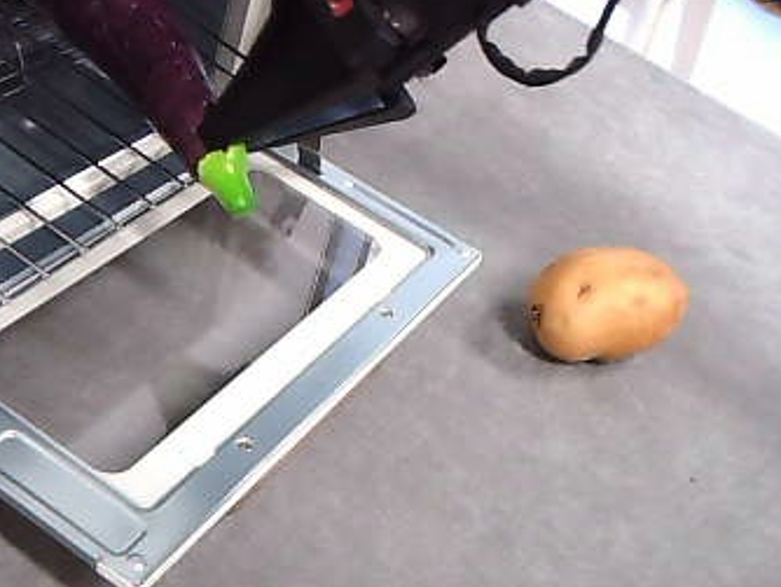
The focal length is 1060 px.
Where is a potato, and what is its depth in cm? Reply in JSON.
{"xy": [602, 305], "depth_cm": 56.9}
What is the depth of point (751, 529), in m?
0.56
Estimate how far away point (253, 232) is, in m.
0.61
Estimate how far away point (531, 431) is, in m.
0.56
